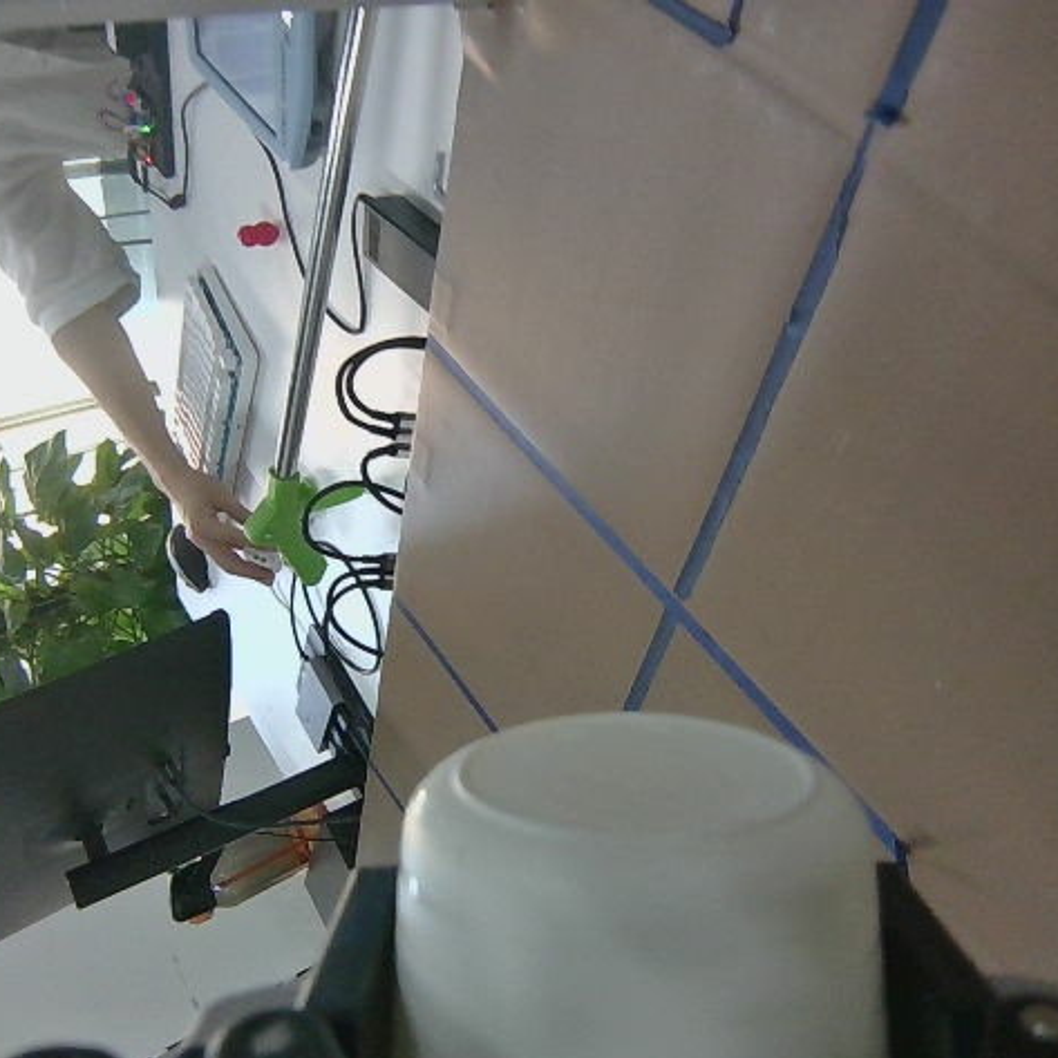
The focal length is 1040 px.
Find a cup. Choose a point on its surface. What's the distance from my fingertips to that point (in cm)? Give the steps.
Where the fingertips would meet: at (622, 911), depth ≈ 16.0 cm
Cup: at (638, 889), depth ≈ 10.6 cm
Ahead = object depth - fingertip depth = 10.6 - 16.0 = -5.4 cm
Right of the fingertips ≈ -0.2 cm
Down from the fingertips ≈ -2.2 cm
Distance = √(ahead² + right² + down²) = √((-5.4)² + (-0.2)² + (-2.2)²) = 5.8 cm
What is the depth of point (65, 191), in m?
1.168
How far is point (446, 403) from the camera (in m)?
0.647
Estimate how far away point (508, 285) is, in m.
0.554
